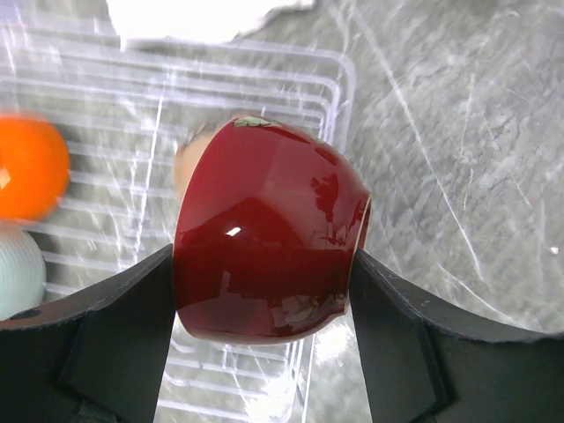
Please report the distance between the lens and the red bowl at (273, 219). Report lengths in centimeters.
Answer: 12.5
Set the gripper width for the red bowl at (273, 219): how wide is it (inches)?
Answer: 2.7
